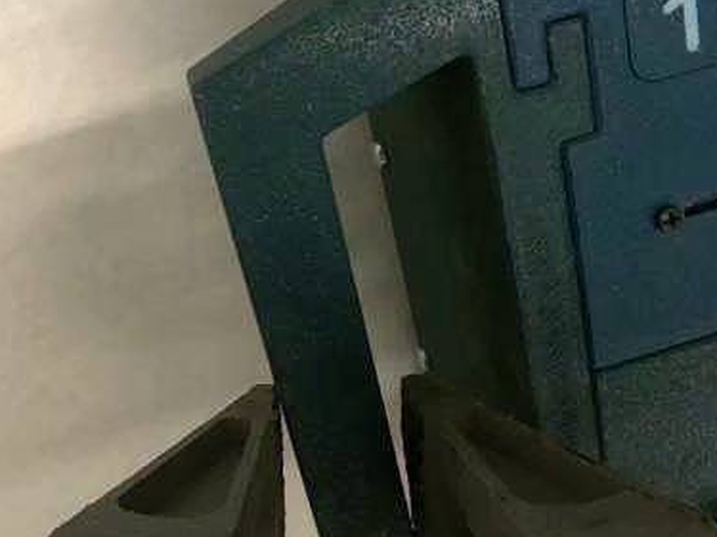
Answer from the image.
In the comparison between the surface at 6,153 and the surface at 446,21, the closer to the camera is the surface at 446,21.
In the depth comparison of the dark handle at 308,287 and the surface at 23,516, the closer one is the dark handle at 308,287.
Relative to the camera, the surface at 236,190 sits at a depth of 11 cm.
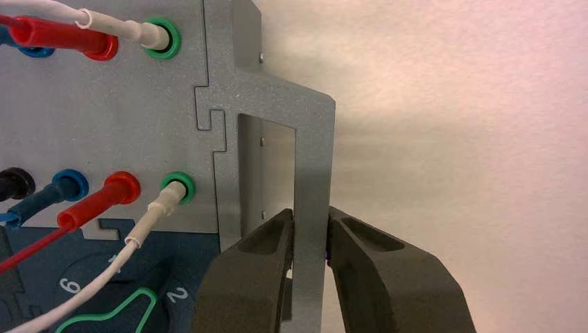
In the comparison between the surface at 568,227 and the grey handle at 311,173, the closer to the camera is the grey handle at 311,173.
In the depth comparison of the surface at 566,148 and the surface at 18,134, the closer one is the surface at 18,134.
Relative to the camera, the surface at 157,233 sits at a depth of 13 cm.
